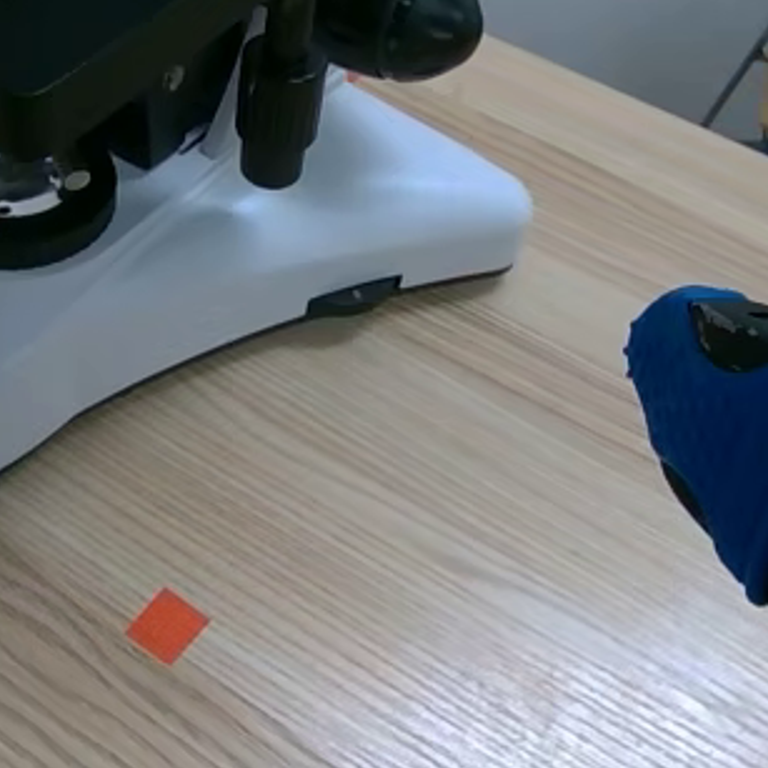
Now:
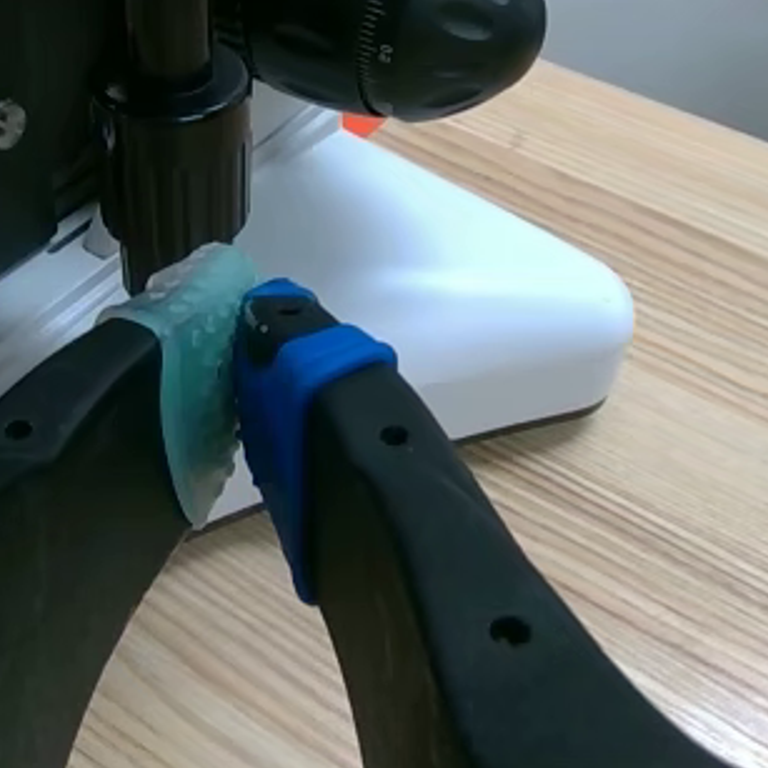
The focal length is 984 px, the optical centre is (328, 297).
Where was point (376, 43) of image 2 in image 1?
[387, 38]
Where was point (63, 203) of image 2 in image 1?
[187, 124]
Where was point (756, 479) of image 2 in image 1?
[606, 319]
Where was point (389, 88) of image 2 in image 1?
[392, 64]
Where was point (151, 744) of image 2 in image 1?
[237, 452]
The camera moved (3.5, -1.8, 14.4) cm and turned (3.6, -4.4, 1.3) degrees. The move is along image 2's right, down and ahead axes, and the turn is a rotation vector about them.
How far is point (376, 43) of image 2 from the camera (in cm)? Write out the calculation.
In image 1: (387, 38)
Lens distortion: small
Without the rotation = (387, 38) rotated by (-3.6, 4.4, -1.3) degrees = (457, 99)
Parallax in x = 457 - 376 = 81 px
Pixels from centre = 457 - 328 = 129 px
Depth = (focal length × move right - pixels from centre × move ahead) / parallax = (984 × 3.5 - 129 × 14.4) / 81 = (3444 - 1857.6) / 81 = 1586.4 / 81 = 19.6 cm
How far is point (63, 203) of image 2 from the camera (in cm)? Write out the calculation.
In image 1: (187, 124)
Lens distortion: small
Without the rotation = (187, 124) rotated by (-3.6, 4.4, -1.3) degrees = (261, 191)
Parallax in x = 261 - 63 = 198 px
Pixels from centre = 261 - 328 = -67 px
Depth = (focal length × move right - pixels from centre × move ahead) / parallax = (984 × 3.5 - (-67) × 14.4) / 198 = (3444 - (-964.8)) / 198 = 4408.8 / 198 = 22.3 cm
